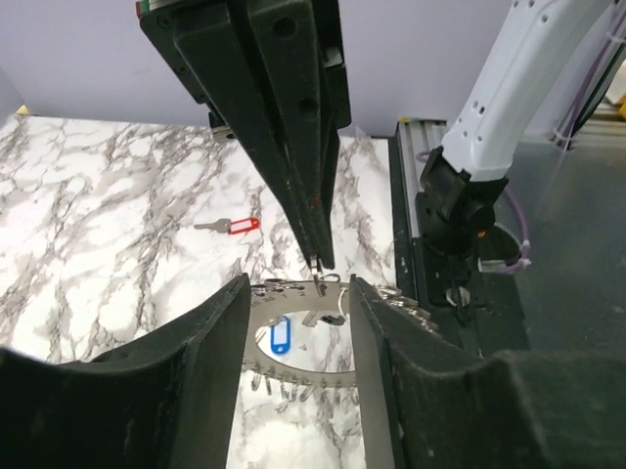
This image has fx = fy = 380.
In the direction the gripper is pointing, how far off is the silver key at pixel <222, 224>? Approx. 29 cm.
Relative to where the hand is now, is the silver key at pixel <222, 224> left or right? Left.
